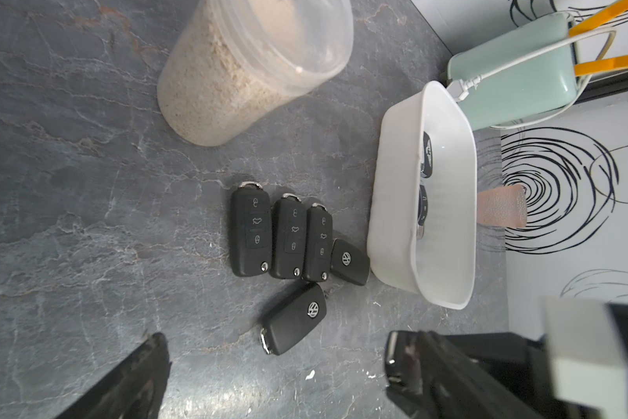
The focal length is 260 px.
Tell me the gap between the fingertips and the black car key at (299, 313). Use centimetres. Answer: 13.6
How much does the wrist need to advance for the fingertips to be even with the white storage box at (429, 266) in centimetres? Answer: 23.7
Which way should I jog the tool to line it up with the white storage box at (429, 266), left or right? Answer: right
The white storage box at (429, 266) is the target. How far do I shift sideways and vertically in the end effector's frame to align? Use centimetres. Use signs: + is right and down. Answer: (20.1, 17.3)
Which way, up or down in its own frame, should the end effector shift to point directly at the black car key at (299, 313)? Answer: down
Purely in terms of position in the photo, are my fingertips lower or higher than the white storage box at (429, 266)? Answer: lower
